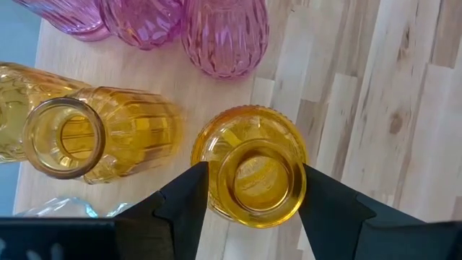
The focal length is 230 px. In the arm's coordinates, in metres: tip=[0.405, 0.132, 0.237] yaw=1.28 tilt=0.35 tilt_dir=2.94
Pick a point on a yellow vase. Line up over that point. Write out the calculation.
Yellow vase: at (252, 170)
Going straight down, the gripper lands at: (254, 172)
Gap right in the picture ≈ -0.002 m
Gap up in the picture ≈ 0.004 m
Picture right, in the arm's axes = (cos(yaw), sin(yaw)) = (cos(1.28), sin(1.28)) = (0.287, 0.958)
Picture up, in the arm's axes = (-sin(yaw), cos(yaw)) = (-0.958, 0.287)
Move = gap right * picture right + gap up * picture up = -0.002 * (0.287, 0.958) + 0.004 * (-0.958, 0.287) = (-0.004, -0.001) m
Goal = tip + move = (0.405, 0.132) + (-0.004, -0.001) = (0.401, 0.131) m
Distance to move = sqrt((-0.004)^2 + (-0.001)^2) = 0.004 m
Lined up before the move (within 0.02 m)? 0.004 < 0.02, so yes
